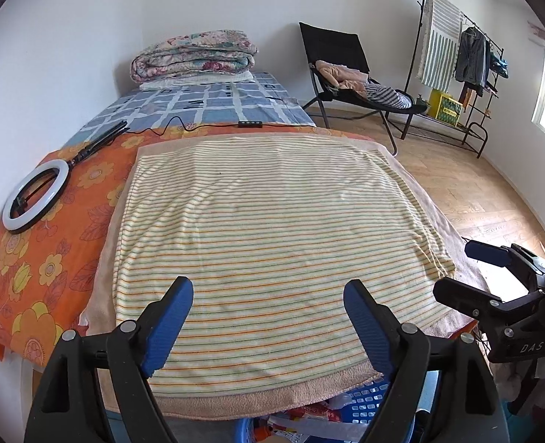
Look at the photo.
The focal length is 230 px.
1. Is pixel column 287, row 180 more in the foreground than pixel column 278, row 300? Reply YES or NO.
NO
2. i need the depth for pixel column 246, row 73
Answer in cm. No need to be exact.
The camera's distance to pixel column 246, row 73 comes out to 115 centimetres.
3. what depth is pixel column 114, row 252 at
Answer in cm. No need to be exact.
The camera's distance to pixel column 114, row 252 comes out to 27 centimetres.
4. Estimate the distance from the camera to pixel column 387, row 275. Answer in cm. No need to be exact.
From the lens, pixel column 387, row 275 is about 29 centimetres away.
